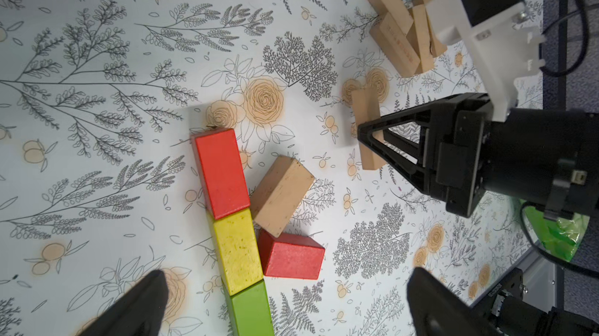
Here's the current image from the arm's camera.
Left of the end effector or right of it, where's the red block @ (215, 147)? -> Left
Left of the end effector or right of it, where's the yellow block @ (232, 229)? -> Left
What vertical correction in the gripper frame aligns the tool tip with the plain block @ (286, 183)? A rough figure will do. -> Down by 4cm
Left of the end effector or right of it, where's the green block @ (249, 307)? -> Left
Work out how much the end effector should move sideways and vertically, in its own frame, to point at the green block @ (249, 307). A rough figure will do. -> Left by 3cm and down by 12cm
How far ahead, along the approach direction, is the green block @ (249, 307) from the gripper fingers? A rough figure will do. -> About 6cm
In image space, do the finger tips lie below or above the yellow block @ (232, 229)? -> Below
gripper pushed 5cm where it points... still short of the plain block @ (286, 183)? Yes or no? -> Yes
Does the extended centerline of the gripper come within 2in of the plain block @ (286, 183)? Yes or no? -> Yes
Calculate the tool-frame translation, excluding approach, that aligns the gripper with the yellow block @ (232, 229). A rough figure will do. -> Left by 4cm and down by 6cm
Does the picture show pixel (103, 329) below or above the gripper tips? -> Below
